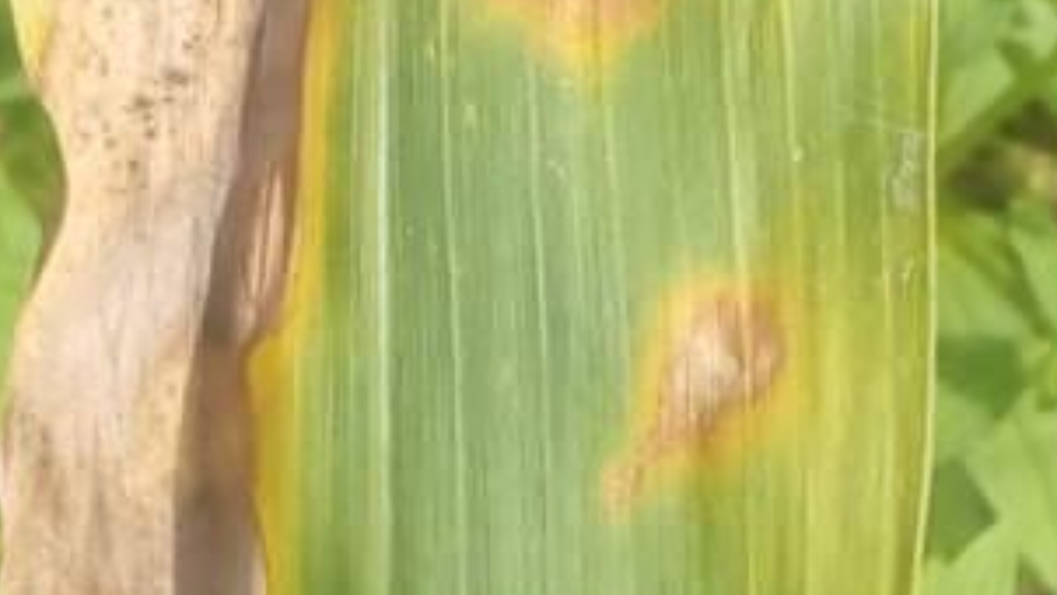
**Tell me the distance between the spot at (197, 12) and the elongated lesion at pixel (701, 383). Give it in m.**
About 0.050 m.

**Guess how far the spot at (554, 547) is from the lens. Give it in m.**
I'd estimate 0.257 m.

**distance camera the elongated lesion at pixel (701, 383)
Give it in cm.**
The camera is 25.9 cm from the elongated lesion at pixel (701, 383).

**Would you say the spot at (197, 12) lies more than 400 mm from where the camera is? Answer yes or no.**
No.

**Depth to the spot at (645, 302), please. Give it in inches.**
The depth is 10.2 in.

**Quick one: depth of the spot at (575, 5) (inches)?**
10.3 in from the camera.

